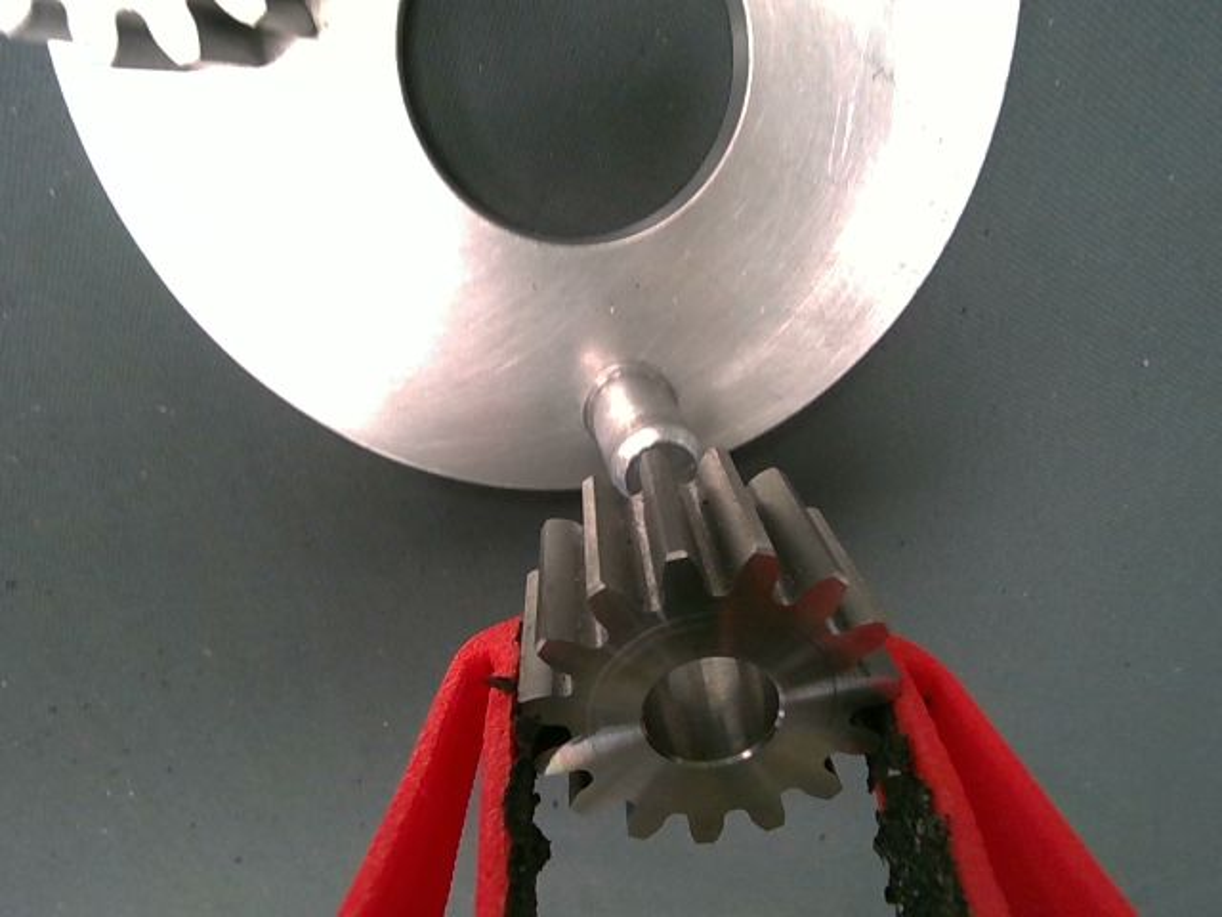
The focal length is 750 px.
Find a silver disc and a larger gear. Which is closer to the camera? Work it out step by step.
Silver disc: at (277, 190), depth ≈ 10.9 cm
Larger gear: at (701, 631), depth ≈ 7.5 cm
Depths: 7.5 < 10.9
Closer to the camera: larger gear
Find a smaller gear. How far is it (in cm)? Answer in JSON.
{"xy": [125, 33], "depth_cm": 7.6}
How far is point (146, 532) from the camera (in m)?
0.136
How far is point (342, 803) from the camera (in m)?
0.173
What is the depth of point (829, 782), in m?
0.085
